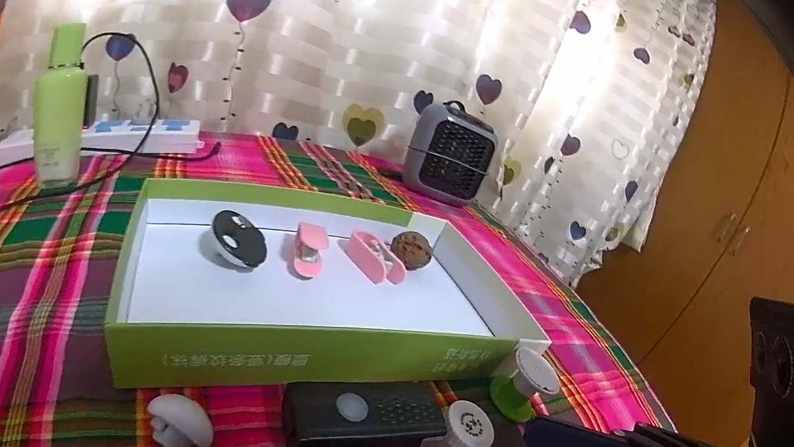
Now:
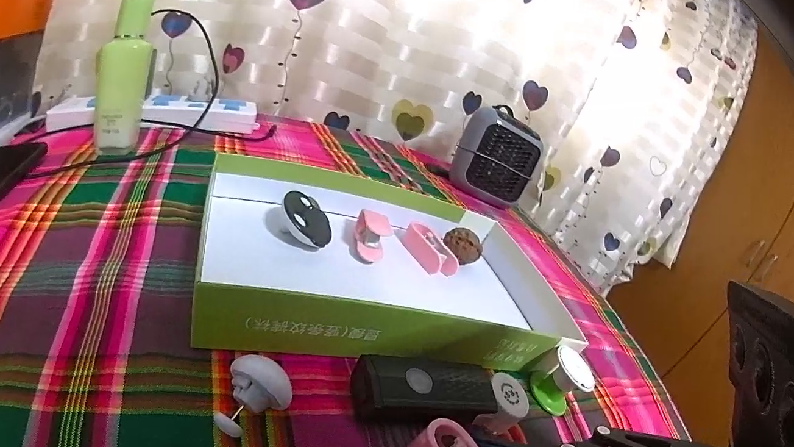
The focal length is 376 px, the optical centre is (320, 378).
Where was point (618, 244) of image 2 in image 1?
[584, 232]
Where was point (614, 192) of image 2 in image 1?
[577, 179]
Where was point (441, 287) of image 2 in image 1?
[386, 297]
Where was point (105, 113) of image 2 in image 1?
[43, 146]
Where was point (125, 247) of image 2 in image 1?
[58, 286]
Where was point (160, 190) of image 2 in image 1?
[95, 222]
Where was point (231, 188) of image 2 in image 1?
[165, 213]
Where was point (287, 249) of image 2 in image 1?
[220, 273]
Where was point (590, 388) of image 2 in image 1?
[555, 389]
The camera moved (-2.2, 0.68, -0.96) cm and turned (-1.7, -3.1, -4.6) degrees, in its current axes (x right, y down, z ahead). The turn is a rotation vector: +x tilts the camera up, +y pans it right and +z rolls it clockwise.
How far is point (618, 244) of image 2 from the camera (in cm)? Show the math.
Same point in image 1: (584, 232)
Lens distortion: too large to triangulate
Estimated depth ≈ 69.5 cm
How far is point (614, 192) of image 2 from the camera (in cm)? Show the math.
Same point in image 1: (577, 179)
Lens distortion: too large to triangulate
Estimated depth ≈ 63.9 cm
